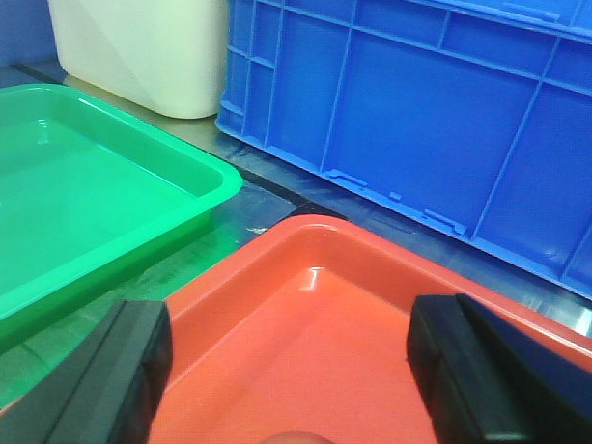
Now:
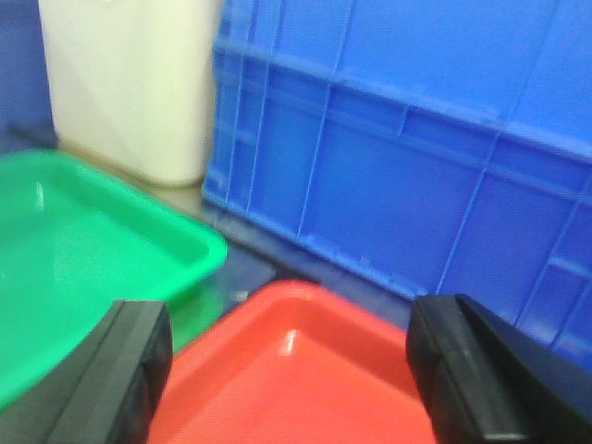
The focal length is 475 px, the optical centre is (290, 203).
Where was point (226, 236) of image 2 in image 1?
[241, 169]
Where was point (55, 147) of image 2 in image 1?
[59, 82]
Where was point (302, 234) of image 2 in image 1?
[326, 167]
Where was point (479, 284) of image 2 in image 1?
[527, 217]
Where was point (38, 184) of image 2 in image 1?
[40, 115]
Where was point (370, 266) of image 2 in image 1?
[401, 202]
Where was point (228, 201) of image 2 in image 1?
[244, 134]
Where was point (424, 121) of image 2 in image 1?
[470, 25]
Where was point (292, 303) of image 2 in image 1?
[314, 235]
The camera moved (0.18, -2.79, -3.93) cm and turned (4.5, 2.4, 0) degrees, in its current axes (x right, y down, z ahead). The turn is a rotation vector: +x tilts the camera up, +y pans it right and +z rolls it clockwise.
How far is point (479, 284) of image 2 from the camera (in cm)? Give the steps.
In image 1: (527, 217)
Lens distortion: small
Corrected for the turn = (527, 217) rotated by (-4.5, -2.4, 0) degrees = (504, 254)
Shift in y = 254 - 284 = -30 px
Pixels from centre = 254 - 203 = 51 px
Depth = (focal length · move down - pixels from centre · move ahead) / shift = (475 · (-2.79) - 51 · (-3.93)) / (-30) = (-1325.25 - (-200.43)) / (-30) = -1124.82 / (-30) = 37.5 cm
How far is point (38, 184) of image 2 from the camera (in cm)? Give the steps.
In image 1: (40, 115)
Lens distortion: small
Corrected for the turn = (40, 115) rotated by (-4.5, -2.4, 0) degrees = (17, 152)
Shift in y = 152 - 184 = -32 px
Pixels from centre = 152 - 203 = -51 px
Depth = (focal length · move down - pixels from centre · move ahead) / shift = (475 · (-2.79) - (-51) · (-3.93)) / (-32) = (-1325.25 - 200.43) / (-32) = -1525.68 / (-32) = 47.7 cm
